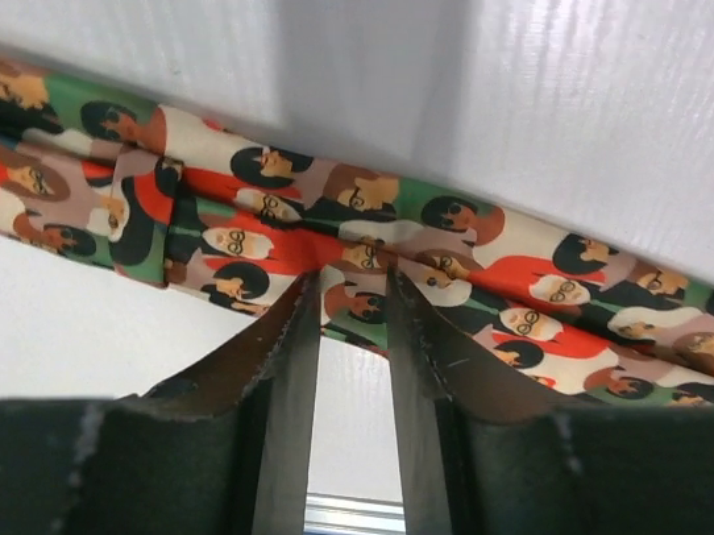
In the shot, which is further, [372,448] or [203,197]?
[372,448]

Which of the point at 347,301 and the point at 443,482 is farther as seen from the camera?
the point at 347,301

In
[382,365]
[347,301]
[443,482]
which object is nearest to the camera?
[443,482]

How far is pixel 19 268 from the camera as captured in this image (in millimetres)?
171

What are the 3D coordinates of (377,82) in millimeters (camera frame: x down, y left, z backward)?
(-45, -5, -123)

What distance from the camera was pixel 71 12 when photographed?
12.0 cm

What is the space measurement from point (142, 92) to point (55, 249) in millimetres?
51

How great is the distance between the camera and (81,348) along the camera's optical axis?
0.193 metres

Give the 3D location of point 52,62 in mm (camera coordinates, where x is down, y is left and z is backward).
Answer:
(-52, 77, -127)

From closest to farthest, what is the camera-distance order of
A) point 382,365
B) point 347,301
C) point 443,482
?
1. point 443,482
2. point 347,301
3. point 382,365

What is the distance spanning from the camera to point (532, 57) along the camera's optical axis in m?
0.116

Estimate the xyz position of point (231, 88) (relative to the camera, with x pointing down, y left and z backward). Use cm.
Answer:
(-4.5, 3.1, -12.7)

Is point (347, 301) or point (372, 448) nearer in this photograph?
point (347, 301)

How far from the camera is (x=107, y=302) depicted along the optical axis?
17.7 cm

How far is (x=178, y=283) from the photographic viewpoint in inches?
5.75

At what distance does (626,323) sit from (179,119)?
137 mm

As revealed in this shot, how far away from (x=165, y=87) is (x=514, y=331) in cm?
11.6

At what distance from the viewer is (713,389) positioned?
0.523 ft

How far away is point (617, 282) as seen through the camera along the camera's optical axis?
140 millimetres

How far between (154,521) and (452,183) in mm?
113

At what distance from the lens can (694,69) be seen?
0.114 m

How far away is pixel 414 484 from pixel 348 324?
2.81 inches

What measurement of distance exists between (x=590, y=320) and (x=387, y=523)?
169 millimetres
